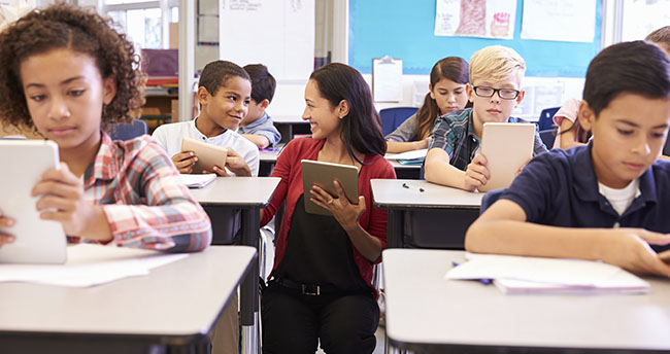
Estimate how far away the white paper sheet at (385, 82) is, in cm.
506.2
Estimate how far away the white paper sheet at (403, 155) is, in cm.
292.4
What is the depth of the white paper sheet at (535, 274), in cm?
100.8
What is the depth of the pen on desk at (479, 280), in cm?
100.9
